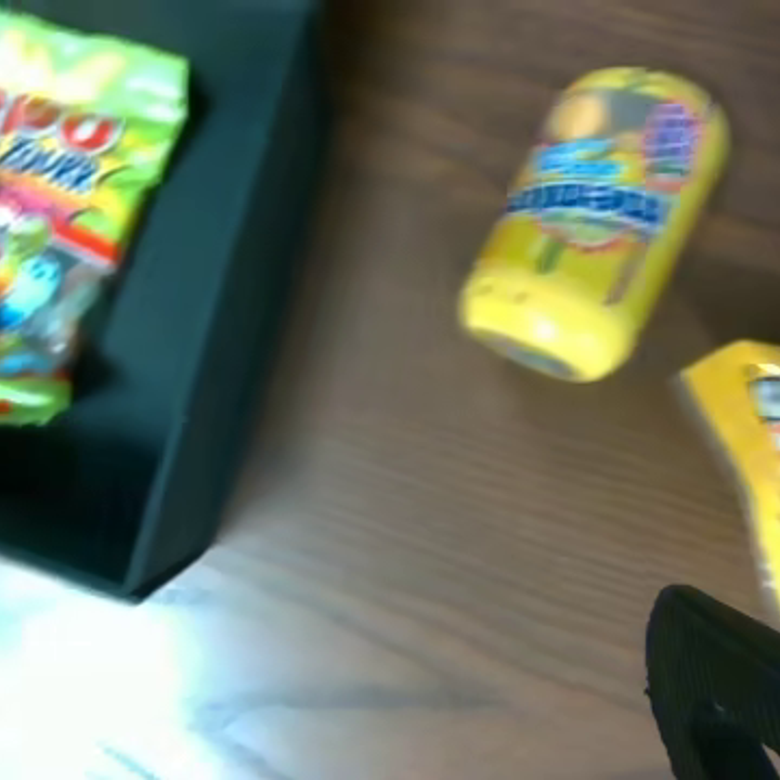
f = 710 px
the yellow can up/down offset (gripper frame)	30mm up
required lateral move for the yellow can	Right
